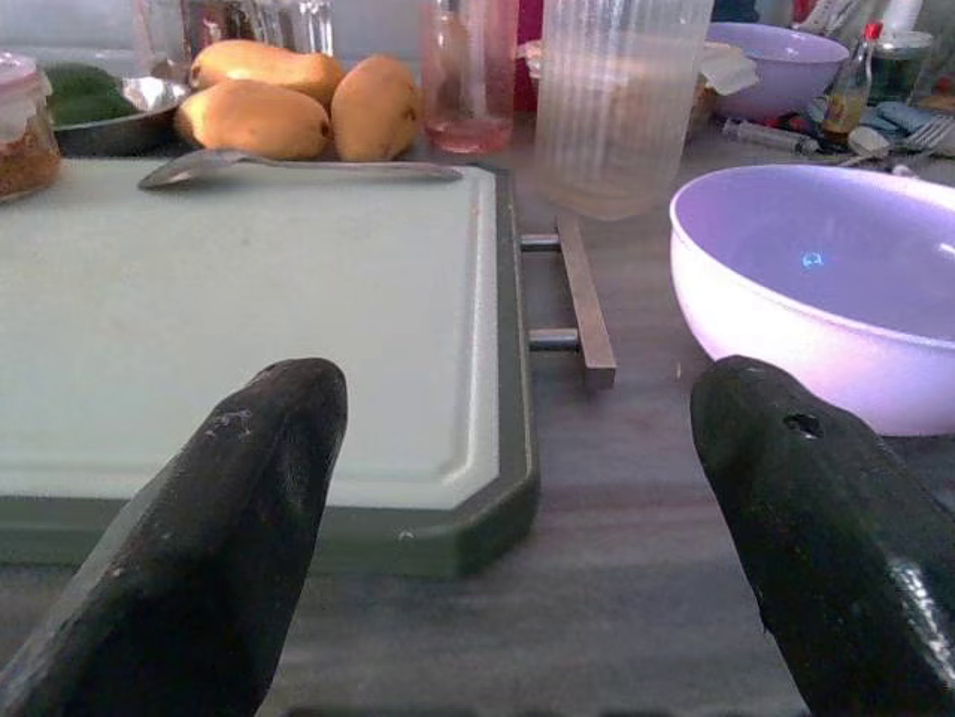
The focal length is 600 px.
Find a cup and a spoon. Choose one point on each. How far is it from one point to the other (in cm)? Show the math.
Cup: at (469, 36), depth ~ 41.5 cm
Spoon: at (200, 163), depth ~ 34.2 cm
Gap across the image ~ 18.8 cm
Depth gap = 41.5 - 34.2 = 7.3 cm
Distance = sqrt(gap across the image**2 + depth gap**2) = sqrt(18.8**2 + 7.3**2) = 20.2 cm
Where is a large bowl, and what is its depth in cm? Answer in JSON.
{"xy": [811, 269], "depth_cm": 25.3}
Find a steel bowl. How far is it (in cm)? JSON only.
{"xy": [138, 133], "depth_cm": 42.3}
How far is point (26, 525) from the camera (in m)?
0.151
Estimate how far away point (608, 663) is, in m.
0.141
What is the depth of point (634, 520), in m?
0.174
